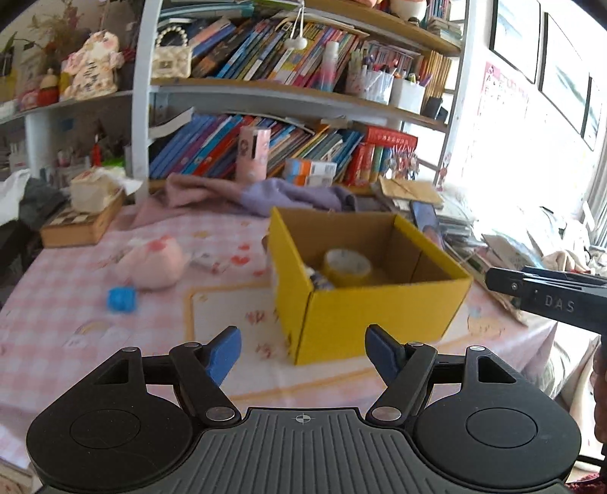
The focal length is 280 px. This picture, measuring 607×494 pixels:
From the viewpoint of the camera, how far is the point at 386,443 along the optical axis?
4.9 cm

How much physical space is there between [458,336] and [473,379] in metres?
0.421

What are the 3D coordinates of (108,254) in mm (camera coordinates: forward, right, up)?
(459, -383, 14)

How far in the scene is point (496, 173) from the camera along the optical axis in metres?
1.374

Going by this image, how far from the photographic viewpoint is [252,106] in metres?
0.826

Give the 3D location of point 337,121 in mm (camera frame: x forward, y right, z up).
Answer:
(861, 110, 471)

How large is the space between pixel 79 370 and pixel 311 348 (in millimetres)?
298

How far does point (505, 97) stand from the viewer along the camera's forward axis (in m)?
1.102

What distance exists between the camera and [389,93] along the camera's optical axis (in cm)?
70.6

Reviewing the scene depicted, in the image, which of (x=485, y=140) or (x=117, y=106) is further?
(x=485, y=140)

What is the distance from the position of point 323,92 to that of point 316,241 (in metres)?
0.470

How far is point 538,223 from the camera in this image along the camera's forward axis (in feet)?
4.621

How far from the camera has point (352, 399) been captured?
30.3cm

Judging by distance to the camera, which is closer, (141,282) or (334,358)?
(334,358)

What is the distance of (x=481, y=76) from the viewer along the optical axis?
1.014 metres

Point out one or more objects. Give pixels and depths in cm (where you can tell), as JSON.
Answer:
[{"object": "counter", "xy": [57, 323]}, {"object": "blue block", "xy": [121, 300], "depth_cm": 34.4}]

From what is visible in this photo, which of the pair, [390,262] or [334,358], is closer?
[334,358]

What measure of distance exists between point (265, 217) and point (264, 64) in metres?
0.446
